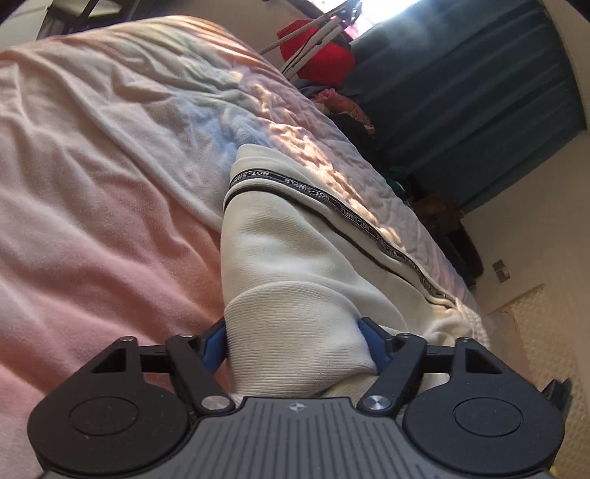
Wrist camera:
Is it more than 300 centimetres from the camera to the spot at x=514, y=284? No
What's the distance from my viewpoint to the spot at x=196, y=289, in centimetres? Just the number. 17.5
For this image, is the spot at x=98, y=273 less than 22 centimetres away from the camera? Yes
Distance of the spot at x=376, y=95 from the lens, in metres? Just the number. 1.395
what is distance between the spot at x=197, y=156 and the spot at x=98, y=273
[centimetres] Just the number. 15.7
